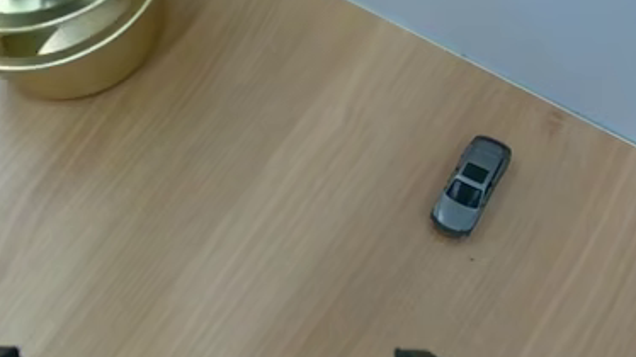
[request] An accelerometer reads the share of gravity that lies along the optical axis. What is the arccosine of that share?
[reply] Roughly 24 deg
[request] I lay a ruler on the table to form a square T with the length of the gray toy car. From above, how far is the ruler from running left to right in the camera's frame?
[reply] Roughly 35 deg
